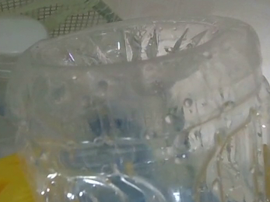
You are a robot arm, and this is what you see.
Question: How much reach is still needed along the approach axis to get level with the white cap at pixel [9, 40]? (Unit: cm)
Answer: 7.8 centimeters.

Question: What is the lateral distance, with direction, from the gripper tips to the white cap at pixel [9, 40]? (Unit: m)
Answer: Left: 0.083 meters.

